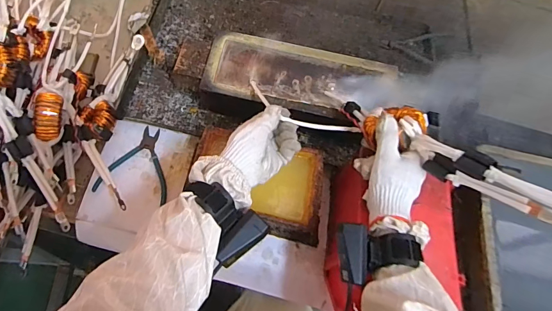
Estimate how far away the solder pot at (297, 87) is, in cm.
67.9
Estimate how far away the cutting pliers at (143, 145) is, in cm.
63.6
